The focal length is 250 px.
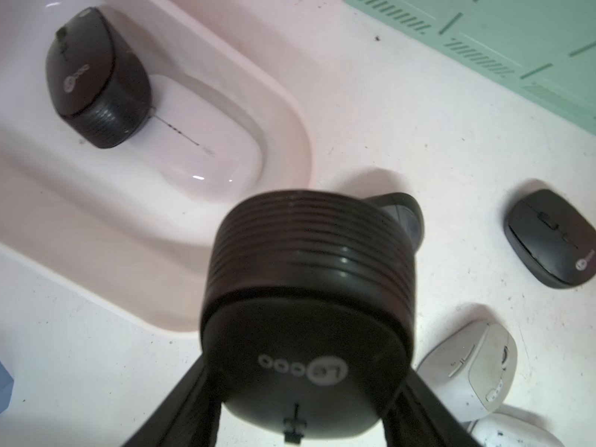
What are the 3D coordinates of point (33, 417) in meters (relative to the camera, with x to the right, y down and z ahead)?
(-0.231, 0.159, 0.223)

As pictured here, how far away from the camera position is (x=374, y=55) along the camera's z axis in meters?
0.209

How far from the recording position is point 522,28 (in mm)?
160

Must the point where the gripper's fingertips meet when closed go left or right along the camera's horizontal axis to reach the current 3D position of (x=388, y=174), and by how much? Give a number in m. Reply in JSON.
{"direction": "right", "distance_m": 0.080}

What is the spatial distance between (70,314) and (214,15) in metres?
0.260

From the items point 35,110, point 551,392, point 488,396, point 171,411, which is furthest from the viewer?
point 551,392

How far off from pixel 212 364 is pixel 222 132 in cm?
14.8

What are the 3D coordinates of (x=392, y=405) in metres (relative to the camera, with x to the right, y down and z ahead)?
(0.031, 0.055, 0.082)

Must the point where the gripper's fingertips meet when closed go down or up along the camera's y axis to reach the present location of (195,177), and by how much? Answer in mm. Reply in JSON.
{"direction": "up", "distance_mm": 80}

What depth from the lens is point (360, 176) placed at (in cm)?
22.1

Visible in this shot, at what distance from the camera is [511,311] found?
0.827 feet

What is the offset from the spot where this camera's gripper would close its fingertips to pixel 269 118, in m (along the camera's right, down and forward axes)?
(-0.025, -0.131, 0.111)

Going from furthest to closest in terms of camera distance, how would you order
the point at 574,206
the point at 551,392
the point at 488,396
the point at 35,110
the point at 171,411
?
the point at 551,392 → the point at 574,206 → the point at 488,396 → the point at 35,110 → the point at 171,411

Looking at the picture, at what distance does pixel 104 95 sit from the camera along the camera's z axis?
15.2cm

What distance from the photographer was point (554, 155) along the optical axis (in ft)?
0.771

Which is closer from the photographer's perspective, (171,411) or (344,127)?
(171,411)

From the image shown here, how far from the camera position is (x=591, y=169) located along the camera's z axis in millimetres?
240

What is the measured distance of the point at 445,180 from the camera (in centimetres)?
22.9

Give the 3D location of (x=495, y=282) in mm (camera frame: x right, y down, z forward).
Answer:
(196, 55, 246)

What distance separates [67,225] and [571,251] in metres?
0.418

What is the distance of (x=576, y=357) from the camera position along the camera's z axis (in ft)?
0.869

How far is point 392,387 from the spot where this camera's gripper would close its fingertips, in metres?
0.037

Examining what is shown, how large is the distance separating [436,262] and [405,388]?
19.4cm

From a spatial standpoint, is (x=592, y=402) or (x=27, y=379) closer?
(x=27, y=379)

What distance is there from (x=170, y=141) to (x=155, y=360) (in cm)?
18.0

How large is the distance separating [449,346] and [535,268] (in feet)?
0.339

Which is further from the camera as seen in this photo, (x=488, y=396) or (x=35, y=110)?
(x=488, y=396)
